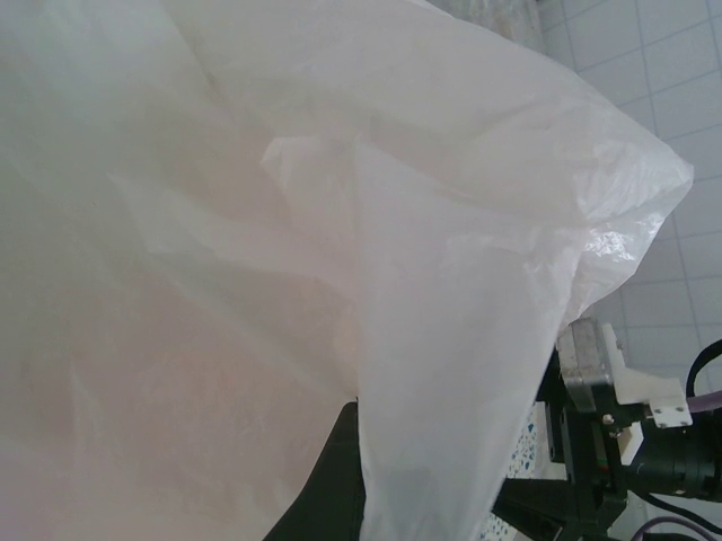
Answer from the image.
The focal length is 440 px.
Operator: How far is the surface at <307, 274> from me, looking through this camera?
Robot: approximately 0.258 m
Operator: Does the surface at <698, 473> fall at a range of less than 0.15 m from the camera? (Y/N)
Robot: N
